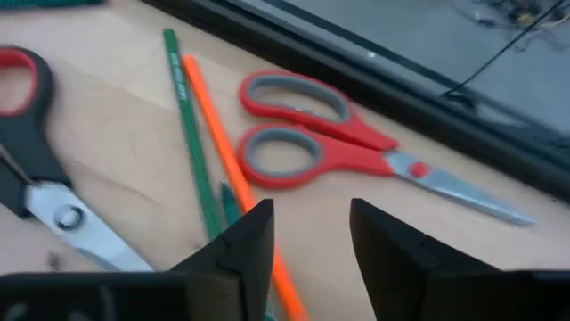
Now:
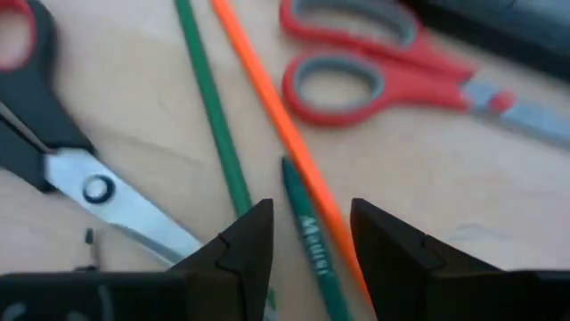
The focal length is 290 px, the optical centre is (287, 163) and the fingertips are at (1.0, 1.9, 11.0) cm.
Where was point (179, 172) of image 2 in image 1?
[144, 210]
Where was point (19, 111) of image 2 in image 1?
[12, 149]
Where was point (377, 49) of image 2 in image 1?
[317, 124]
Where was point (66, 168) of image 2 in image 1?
[44, 199]
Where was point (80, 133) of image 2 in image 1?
[61, 170]
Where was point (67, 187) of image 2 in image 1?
[42, 214]
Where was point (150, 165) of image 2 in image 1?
[119, 202]
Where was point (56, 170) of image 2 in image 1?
[35, 200]
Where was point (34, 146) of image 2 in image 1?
[19, 178]
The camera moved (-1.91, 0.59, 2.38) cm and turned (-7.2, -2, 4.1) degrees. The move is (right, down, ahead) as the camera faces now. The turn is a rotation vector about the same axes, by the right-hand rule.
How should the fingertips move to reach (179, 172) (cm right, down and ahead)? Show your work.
Match in image 1: (144, 210)
Lens distortion: small, but there's too little parallax to triangulate reliably
Estimated depth ~ 12.3 cm
Right of the camera = (x - centre x) * depth / focal length = (179 - 287) * 12.3 / 290 = -4.6 cm
Down from the camera = (y - centre y) * depth / focal length = (172 - 163) * 12.3 / 290 = 0.4 cm
Offset = (right, down, depth) - fingertips = (-4.6, 0.4, 12.3) - (1.0, 1.9, 11.0) = (-5.6, -1.5, 1.3) cm
Would closing now pinch that exact spot? no
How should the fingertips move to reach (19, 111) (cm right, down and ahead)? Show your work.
Match in image 1: (12, 149)
Lens distortion: small
Corrected for the turn = (12, 149) rotated by (7.2, 2, -4.1) degrees = (27, 132)
Parallax in y = 132 - 111 = 21 px
Pixels from centre = 132 - 163 = -31 px
Depth = (focal length * move down - pixels from centre * move ahead) / parallax = (290 * 0.59 - (-31) * 2.38) / 21 = (171.1 - (-73.78)) / 21 = 244.88 / 21 = 11.7 cm
Right of the camera ~ -11.0 cm
Down from the camera ~ -2.1 cm
Offset = (right, down, depth) - fingertips = (-11.0, -2.1, 11.7) - (1.0, 1.9, 11.0) = (-12.0, -4.0, 0.7) cm
Would closing now pinch that exact spot? no
